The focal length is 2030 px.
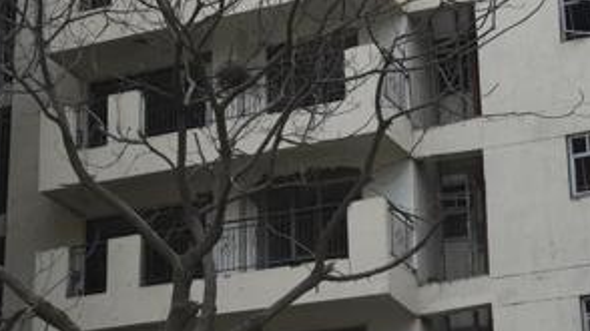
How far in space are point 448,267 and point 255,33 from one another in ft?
16.7

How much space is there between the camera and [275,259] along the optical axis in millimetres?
34046

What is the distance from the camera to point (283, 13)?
32.7 m

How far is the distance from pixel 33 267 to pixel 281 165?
4.73 meters

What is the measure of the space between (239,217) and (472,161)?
3.98 metres

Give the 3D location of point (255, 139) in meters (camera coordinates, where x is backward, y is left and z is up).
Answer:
(-33.36, 0.64, 0.43)

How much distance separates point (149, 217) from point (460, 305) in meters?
5.92

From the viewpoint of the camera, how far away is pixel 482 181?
33.4m

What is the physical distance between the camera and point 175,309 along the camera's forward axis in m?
17.3

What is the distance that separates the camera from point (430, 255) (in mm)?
33162

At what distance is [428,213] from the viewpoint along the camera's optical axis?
3356 centimetres

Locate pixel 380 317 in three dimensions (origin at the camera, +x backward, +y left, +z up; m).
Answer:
(-32.60, -1.36, -2.44)

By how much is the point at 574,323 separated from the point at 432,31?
6066 mm

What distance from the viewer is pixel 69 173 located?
3431cm

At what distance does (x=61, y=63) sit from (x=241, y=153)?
14.1 ft

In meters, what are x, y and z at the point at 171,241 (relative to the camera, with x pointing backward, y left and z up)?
(-34.93, 2.13, -1.32)

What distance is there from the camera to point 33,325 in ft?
112

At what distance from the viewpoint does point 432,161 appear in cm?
3367
